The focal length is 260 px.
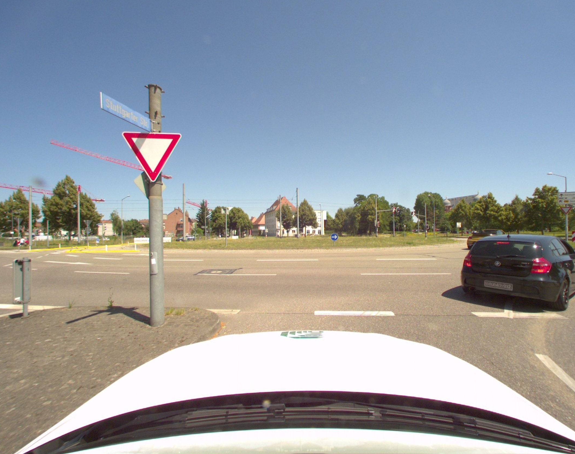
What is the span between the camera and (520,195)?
55365 millimetres

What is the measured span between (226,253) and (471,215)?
69.2 meters

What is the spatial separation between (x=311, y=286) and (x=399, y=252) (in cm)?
1041

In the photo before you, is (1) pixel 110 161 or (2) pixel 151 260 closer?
(1) pixel 110 161

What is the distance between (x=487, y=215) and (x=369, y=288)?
2393 inches

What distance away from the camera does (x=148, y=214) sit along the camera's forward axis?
117 feet

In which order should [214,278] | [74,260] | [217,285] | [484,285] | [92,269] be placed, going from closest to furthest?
[484,285] < [217,285] < [214,278] < [92,269] < [74,260]

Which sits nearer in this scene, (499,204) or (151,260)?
(151,260)

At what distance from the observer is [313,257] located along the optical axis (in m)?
14.1

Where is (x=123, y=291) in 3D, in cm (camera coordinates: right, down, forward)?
(-431, 170, 713)

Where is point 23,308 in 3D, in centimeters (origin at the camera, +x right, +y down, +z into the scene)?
(-562, 172, 585)

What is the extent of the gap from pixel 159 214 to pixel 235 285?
109ft

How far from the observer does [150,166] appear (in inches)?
163

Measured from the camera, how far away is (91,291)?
723 centimetres

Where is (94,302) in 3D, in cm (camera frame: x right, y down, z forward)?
(-437, 170, 618)

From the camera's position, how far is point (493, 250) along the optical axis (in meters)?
5.60

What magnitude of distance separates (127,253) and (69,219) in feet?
172

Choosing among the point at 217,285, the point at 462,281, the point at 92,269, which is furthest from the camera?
the point at 92,269

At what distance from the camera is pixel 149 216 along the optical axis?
35849 mm

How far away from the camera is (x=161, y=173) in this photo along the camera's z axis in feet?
13.9

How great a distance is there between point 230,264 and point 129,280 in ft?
13.5

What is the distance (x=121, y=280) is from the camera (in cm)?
878

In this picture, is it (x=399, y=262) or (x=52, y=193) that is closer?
(x=399, y=262)
